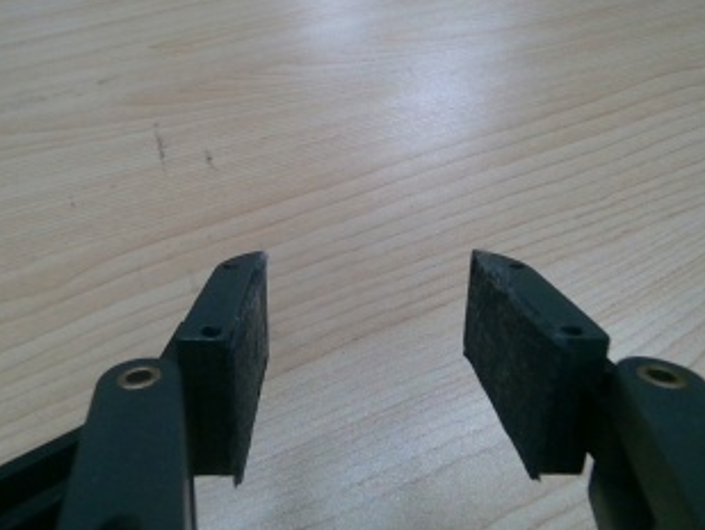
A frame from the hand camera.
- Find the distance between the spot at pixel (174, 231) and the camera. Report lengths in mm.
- 200 millimetres
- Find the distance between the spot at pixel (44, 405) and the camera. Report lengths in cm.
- 15.3 centimetres
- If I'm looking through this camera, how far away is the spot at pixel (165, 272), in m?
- 0.187 metres
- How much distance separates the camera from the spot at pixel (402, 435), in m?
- 0.151 metres
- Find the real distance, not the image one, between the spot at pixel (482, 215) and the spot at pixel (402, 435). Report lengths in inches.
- 3.9 inches
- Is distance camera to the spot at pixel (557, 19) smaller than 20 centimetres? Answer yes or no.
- no
